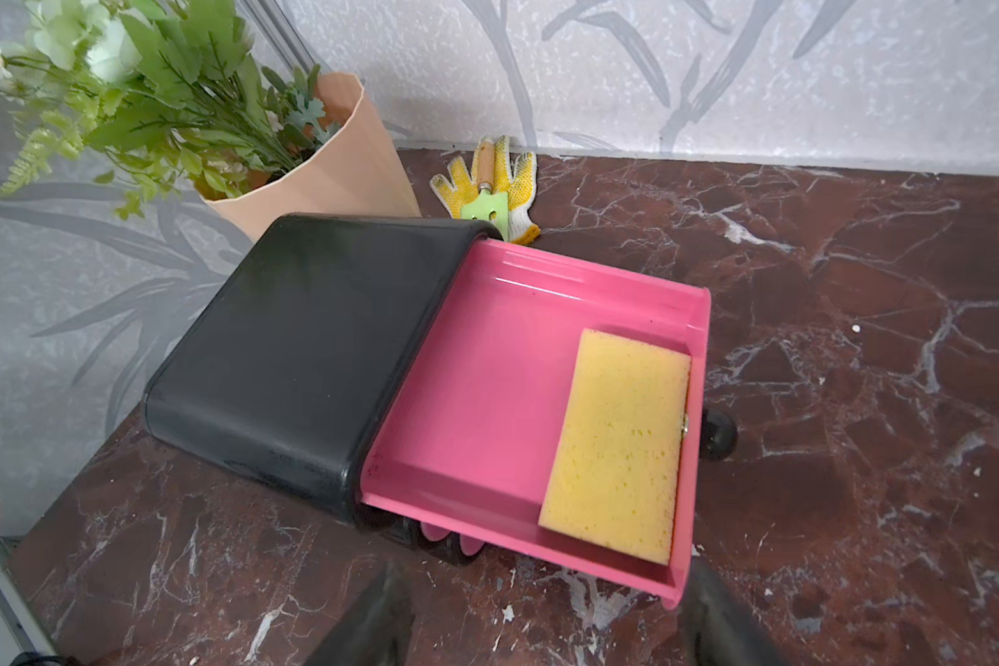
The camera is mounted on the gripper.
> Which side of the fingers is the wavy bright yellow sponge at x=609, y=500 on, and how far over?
To line the gripper up with the wavy bright yellow sponge at x=609, y=500, it needs to move 35 mm to the right.
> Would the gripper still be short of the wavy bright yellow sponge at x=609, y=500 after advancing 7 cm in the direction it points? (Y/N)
Y
